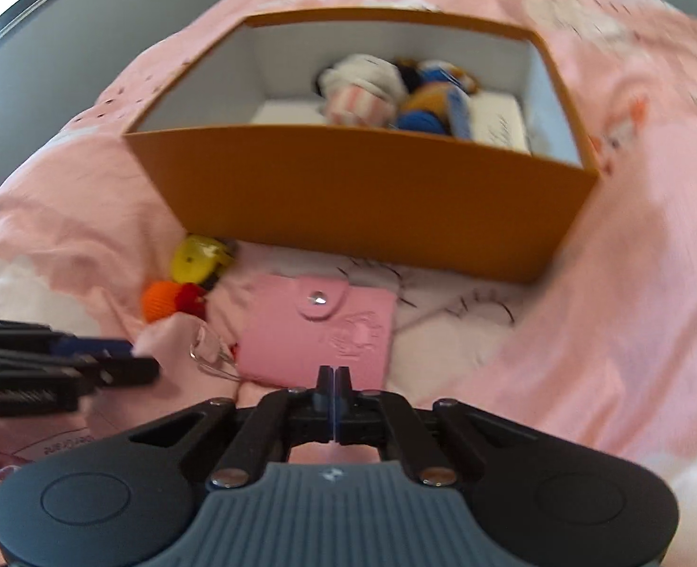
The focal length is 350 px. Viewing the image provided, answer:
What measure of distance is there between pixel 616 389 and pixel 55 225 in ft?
1.457

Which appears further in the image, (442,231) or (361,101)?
(361,101)

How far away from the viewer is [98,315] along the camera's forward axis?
0.750 ft

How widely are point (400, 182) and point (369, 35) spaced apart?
0.710 ft

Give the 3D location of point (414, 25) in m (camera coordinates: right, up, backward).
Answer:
(0.065, 0.247, -0.269)

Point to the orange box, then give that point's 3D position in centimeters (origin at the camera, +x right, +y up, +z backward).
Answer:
(365, 199), at (1.0, 5.0, -20.8)

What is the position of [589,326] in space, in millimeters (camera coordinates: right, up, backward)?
(142, -24, -172)

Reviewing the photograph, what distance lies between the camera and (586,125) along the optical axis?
0.254 metres

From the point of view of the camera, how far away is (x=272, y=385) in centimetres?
23.2

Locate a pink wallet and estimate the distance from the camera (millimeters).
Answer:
[322,334], 231 millimeters

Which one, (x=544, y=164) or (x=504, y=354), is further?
(x=504, y=354)

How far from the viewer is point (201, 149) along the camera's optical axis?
19.5cm

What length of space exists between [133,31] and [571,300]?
1755mm

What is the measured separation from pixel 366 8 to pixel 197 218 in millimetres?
253

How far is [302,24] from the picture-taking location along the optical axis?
0.950 feet

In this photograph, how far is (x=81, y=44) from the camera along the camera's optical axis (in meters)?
0.844

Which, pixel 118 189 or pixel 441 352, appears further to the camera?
pixel 118 189

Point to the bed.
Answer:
[625, 303]

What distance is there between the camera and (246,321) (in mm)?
246

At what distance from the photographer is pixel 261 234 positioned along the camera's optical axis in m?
0.267
